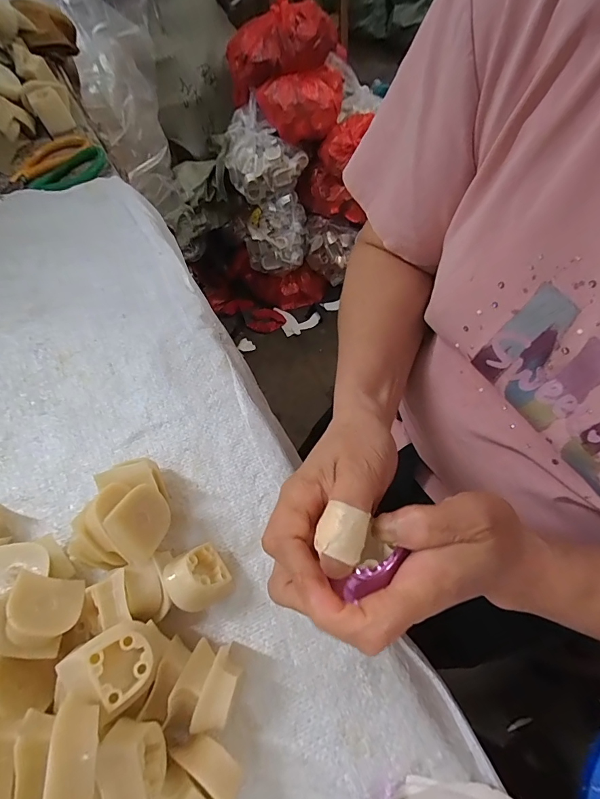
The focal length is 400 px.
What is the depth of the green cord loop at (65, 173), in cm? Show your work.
Endpoints: (27, 188), (103, 150)
True size: about 10.4 cm
Apparent size = sqrt((103 - 27)^2 + (188 - 150)^2) = 85 px
Distance = focal length * true size / apparent size = 400 * 10.4 / 85 = 48.9 cm
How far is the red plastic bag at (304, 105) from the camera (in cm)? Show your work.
Endpoints: (255, 98), (342, 98)
True size: about 22.4 cm
Apparent size = 342 - 255 = 87 px
Distance = focal length * true size / apparent size = 400 * 22.4 / 87 = 103.0 cm
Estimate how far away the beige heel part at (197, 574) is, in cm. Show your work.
Endpoints: (167, 596), (225, 564)
True size: about 4.5 cm
Apparent size = sqrt((225 - 167)^2 + (596 - 564)^2) = 66 px
Distance = focal length * true size / apparent size = 400 * 4.5 / 66 = 27.3 cm
